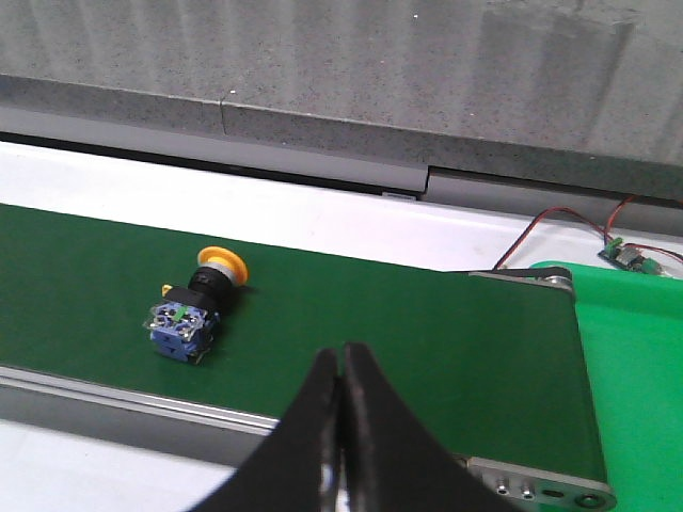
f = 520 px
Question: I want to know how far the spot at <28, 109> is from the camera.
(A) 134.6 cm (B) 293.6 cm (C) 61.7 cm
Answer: C

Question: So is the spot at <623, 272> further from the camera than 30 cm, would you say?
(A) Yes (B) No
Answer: A

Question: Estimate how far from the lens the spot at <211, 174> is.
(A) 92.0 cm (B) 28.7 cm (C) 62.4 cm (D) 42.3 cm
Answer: C

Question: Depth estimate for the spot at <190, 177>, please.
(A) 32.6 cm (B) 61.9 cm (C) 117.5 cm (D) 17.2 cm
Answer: B

